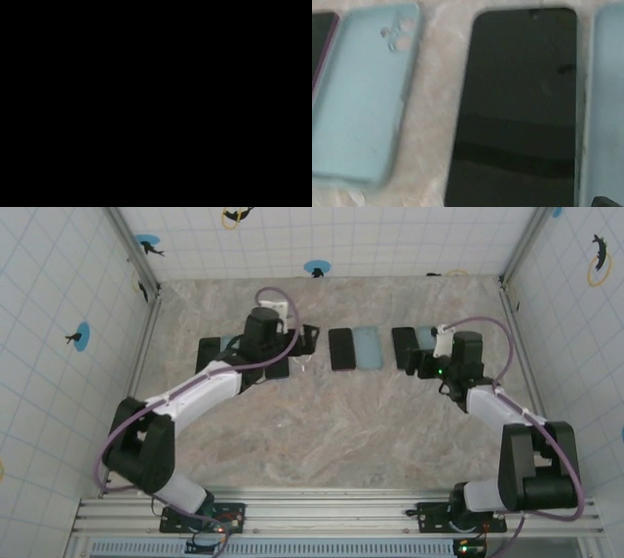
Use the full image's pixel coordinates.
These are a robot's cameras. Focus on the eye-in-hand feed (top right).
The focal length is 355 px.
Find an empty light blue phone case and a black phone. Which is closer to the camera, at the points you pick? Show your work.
Empty light blue phone case: pixel (358, 98), depth ≈ 26.6 cm
Black phone: pixel (516, 116), depth ≈ 21.0 cm
Compare the depths: 21.0 < 26.6
Answer: black phone
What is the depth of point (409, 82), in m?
0.258
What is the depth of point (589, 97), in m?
0.210
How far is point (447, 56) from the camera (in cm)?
25.8
